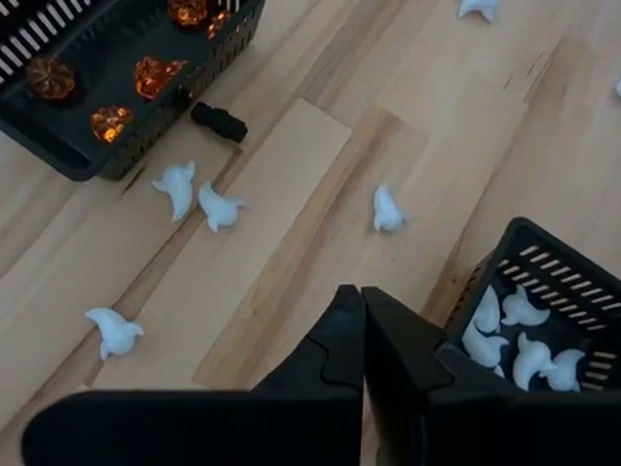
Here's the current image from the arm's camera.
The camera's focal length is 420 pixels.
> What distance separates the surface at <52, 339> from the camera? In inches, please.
About 8.8 inches.
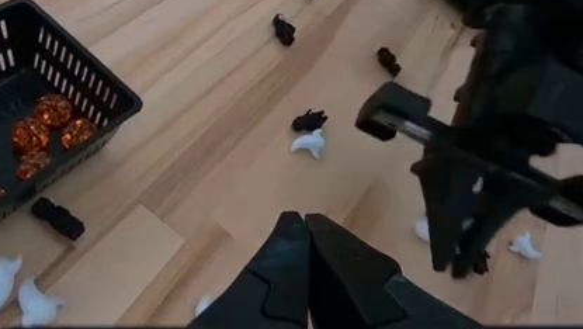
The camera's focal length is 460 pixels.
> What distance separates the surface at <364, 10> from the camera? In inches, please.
About 21.5 inches.
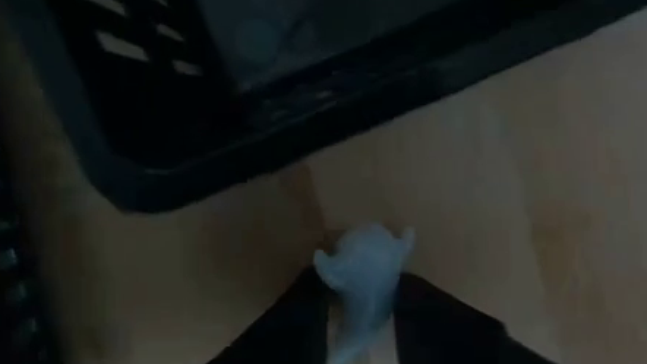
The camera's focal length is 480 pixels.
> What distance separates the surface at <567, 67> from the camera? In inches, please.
About 4.2 inches.
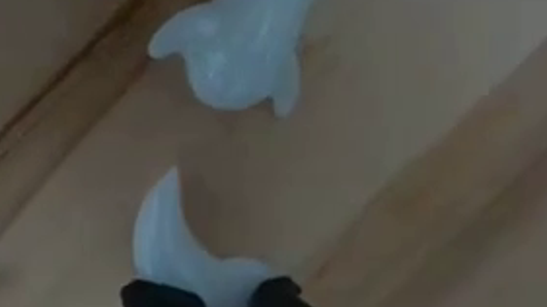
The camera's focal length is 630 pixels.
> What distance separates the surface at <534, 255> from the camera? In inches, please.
About 4.9 inches.
